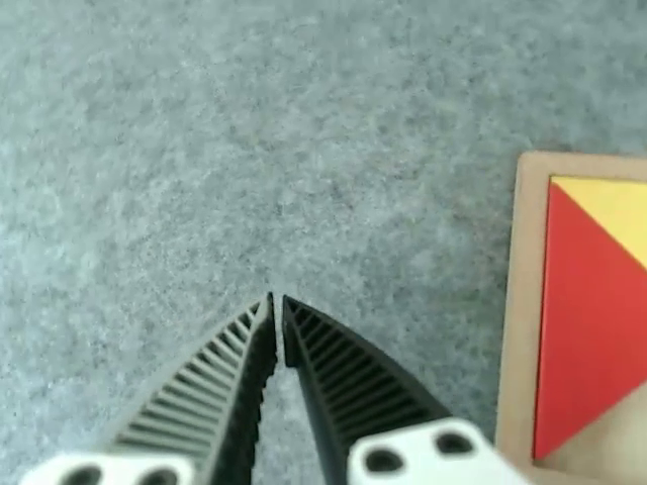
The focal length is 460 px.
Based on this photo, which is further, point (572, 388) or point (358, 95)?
point (358, 95)

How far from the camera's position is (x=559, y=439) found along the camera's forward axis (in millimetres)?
142

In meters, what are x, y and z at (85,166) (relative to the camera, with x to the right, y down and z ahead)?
(-0.121, -0.040, 0.234)

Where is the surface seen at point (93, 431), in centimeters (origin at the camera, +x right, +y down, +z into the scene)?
(-9.3, 7.6, 18.7)

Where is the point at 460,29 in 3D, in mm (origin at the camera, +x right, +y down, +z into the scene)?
(65, -100, 213)

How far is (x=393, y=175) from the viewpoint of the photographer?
0.195m

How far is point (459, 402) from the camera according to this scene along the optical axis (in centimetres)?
16.1

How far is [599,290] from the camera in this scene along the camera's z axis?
15.4 centimetres

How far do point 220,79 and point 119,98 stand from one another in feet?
0.190

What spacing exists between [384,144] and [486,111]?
0.149 feet

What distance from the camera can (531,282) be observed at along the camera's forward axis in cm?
16.1

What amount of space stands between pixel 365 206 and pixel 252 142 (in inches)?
2.56

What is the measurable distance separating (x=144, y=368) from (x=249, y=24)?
0.180 m

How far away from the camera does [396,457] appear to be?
0.072 m

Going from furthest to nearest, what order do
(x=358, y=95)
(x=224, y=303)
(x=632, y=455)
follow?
(x=358, y=95)
(x=224, y=303)
(x=632, y=455)

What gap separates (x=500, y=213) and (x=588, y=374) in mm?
65

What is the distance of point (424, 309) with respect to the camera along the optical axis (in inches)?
6.84

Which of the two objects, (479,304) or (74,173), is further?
(74,173)

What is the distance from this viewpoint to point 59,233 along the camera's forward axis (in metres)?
0.223

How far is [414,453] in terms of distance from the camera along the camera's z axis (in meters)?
0.072

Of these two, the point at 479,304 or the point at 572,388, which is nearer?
the point at 572,388

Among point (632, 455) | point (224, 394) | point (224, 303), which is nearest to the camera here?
point (224, 394)

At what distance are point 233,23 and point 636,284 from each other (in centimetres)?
22.2
